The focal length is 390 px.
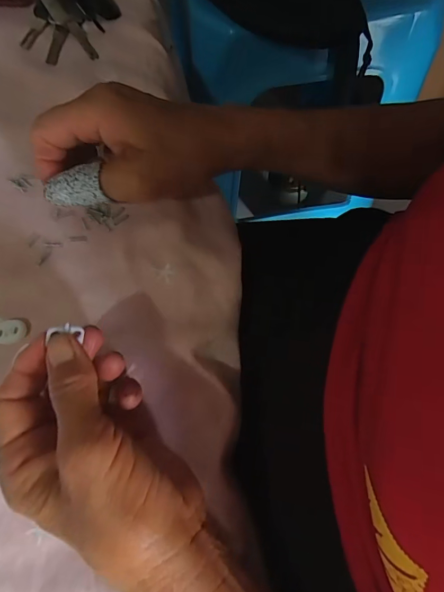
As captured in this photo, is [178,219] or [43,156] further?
[178,219]

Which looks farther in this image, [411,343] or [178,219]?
[178,219]

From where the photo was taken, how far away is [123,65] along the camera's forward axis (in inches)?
12.69

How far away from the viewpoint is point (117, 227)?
0.285 meters

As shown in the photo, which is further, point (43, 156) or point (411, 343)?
point (43, 156)

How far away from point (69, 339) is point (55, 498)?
0.233 feet

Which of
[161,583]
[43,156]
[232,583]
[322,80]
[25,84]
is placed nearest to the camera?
[161,583]

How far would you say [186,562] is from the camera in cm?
17.4

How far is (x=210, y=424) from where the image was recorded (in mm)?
245

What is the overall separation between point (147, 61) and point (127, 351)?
24.9 cm

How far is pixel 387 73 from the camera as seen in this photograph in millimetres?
429

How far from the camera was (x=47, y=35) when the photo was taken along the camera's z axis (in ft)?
1.081

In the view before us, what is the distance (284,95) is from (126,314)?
33.2 centimetres

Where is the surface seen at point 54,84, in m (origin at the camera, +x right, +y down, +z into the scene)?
(-0.140, -0.178, 0.316)

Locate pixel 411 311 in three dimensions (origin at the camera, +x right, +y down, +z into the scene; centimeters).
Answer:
(9.1, 0.7, 18.3)

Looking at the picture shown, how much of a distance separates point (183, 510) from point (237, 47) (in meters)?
0.396

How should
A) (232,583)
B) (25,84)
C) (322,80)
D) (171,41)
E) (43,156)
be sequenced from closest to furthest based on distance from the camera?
(232,583) < (43,156) < (25,84) < (171,41) < (322,80)

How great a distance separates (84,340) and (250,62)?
33.7 cm

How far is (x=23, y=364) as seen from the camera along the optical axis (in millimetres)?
205

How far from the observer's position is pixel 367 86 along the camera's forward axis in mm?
438

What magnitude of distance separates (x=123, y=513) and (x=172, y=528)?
0.024 m

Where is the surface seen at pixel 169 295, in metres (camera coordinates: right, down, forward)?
(-0.036, -0.001, 0.271)

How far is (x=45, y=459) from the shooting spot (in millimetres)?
188
